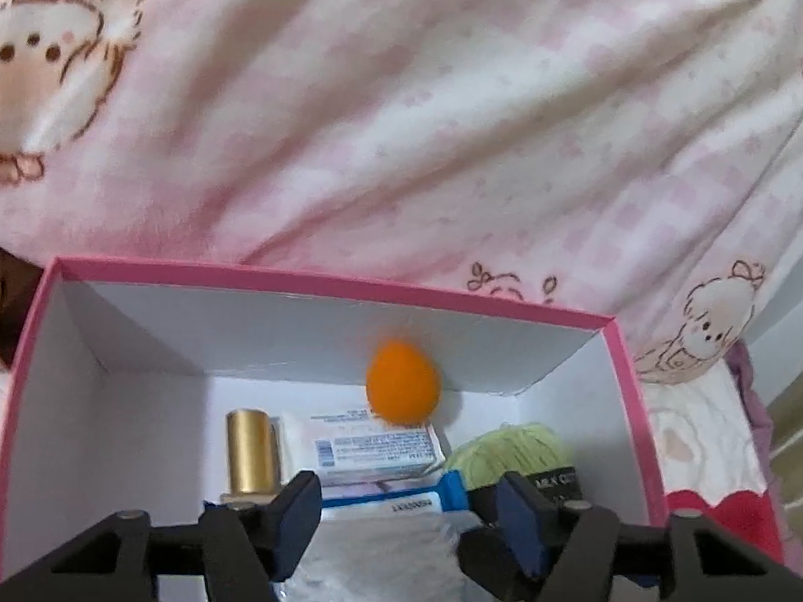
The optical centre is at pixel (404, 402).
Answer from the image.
Assuming the axes x right, y down, z forward, what is the location of the gold cylinder in m relative to the camera? (-0.084, 0.041, 0.264)
Relative to the camera, where is the orange egg-shaped sponge? Axes are x right, y down, z forward; units are m. (-0.002, 0.005, 0.282)
so where's the white labelled packet relative to the camera? x, y, z please, in m, axes x right, y down, z forward. (-0.024, 0.043, 0.282)
